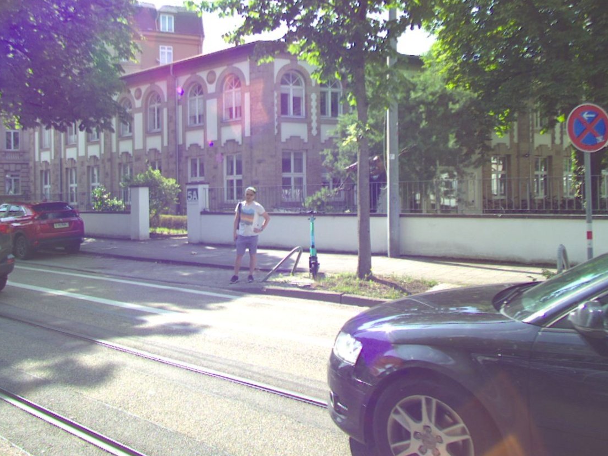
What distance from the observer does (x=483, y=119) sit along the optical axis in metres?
19.3

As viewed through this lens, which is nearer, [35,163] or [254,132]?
[254,132]

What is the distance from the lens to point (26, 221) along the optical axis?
14.7m

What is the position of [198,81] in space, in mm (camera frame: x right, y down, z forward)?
(-5025, -6807, 25603)

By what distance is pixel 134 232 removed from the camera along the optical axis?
19.2 meters

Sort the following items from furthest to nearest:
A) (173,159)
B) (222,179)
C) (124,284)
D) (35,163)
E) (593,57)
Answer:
(35,163), (173,159), (222,179), (593,57), (124,284)

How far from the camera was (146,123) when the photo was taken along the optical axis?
92.4 feet

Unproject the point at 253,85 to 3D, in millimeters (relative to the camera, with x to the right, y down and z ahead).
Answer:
(-2158, -5970, 23422)

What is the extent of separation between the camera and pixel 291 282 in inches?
397

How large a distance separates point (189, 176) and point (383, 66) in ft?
61.0

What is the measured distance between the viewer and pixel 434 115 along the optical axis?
61.6 feet

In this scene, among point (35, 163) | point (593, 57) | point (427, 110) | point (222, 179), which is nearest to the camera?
point (427, 110)

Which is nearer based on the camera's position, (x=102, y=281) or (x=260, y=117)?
(x=102, y=281)

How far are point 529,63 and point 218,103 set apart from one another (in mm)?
12791

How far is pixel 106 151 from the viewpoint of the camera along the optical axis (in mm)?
29904

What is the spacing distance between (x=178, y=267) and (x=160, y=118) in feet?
54.7

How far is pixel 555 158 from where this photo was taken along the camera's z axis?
3130 cm

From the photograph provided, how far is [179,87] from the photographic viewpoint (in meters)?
26.4

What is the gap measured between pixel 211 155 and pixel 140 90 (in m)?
6.41

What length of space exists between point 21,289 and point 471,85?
15.8 metres

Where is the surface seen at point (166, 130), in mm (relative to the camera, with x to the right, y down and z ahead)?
(-6936, -4778, 27030)

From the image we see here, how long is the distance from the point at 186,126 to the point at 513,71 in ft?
47.5

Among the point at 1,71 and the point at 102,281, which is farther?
the point at 1,71
